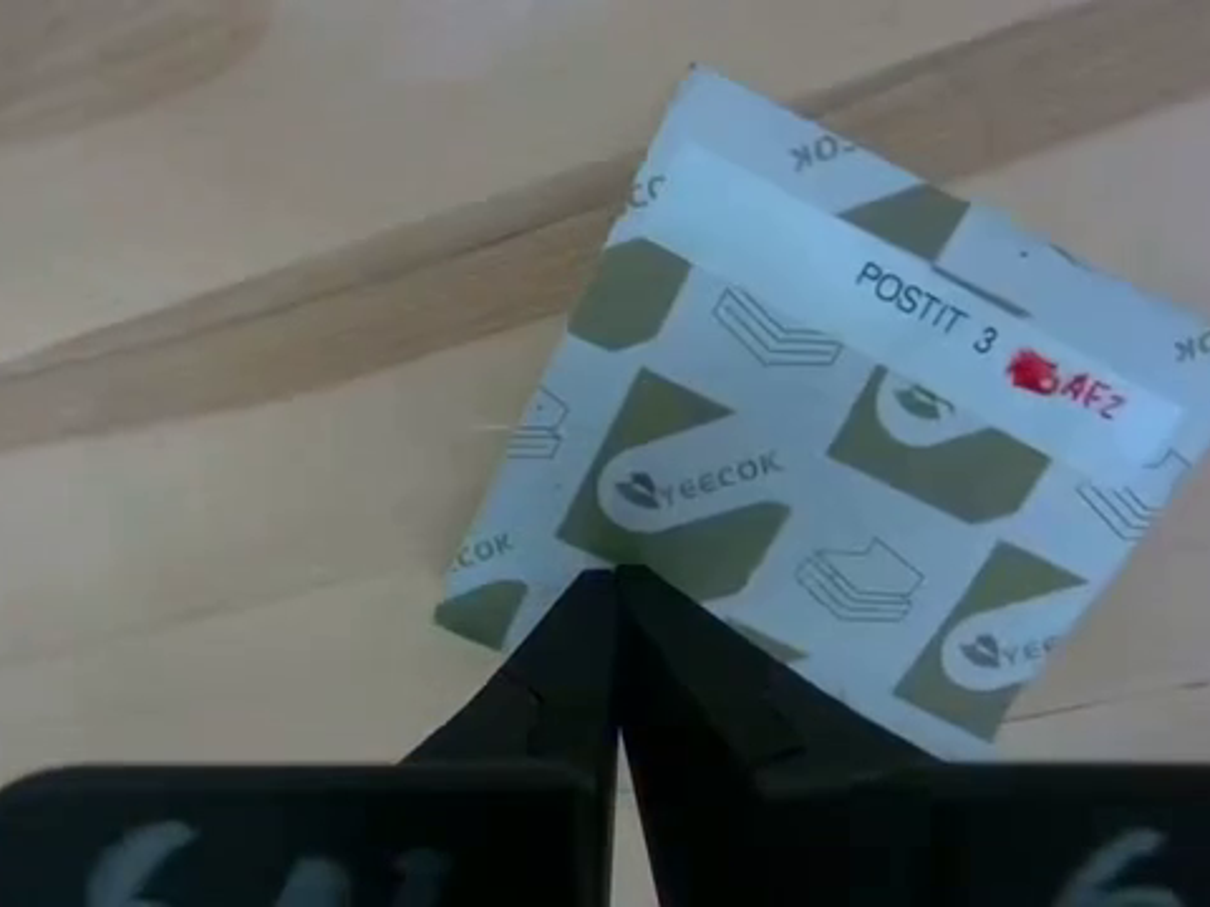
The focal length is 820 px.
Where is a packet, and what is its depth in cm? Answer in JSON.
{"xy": [868, 492], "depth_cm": 10.5}
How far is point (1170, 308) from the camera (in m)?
0.10
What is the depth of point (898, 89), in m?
0.09
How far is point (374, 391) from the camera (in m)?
0.10
